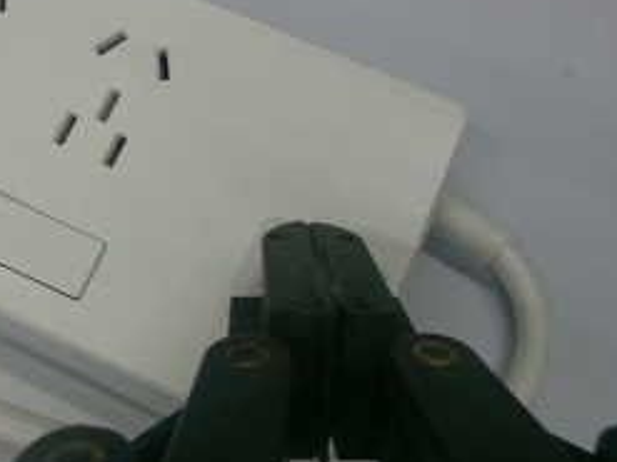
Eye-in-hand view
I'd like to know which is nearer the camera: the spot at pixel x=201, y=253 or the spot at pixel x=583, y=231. spot at pixel x=201, y=253
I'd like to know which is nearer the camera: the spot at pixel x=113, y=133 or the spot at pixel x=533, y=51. spot at pixel x=113, y=133
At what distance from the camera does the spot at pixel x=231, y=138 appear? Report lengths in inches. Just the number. 4.8
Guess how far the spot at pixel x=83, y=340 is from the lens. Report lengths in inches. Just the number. 4.3
